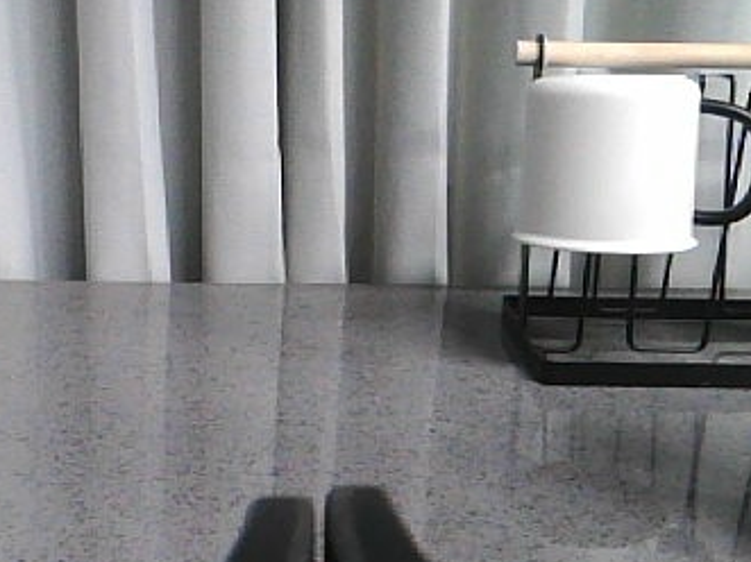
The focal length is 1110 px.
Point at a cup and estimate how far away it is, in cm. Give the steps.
Pixel: (606, 182)
Endpoints: (640, 75), (640, 252)
Span in pixels = 252 - 75 = 177 px
Physical span ~ 8.7 cm
Depth = focal length * physical span / span in pixels = 1110 * 8.7 / 177 = 54.6 cm
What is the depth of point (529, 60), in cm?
61.0
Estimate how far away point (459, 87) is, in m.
0.784
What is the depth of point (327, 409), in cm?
55.6
